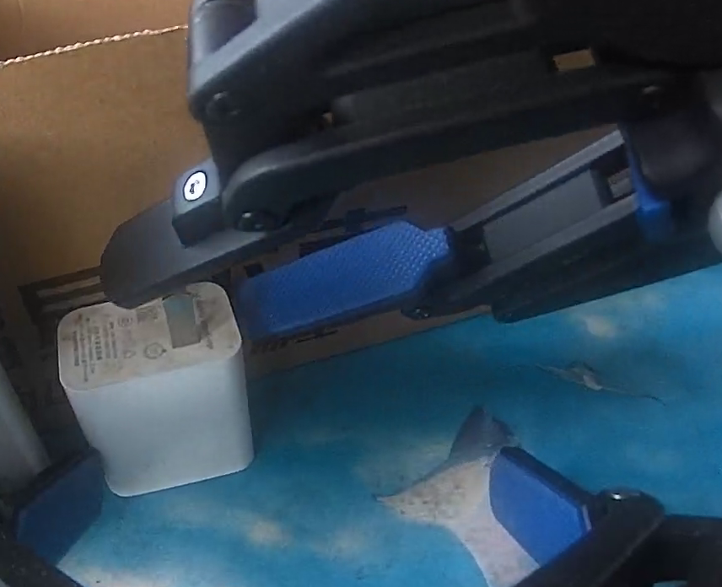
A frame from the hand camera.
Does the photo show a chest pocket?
No.
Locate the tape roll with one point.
Tape roll not visible.
Quick check: how far is the spot at x=83, y=504 from the cardboard box seen at x=23, y=86?
9.0cm.
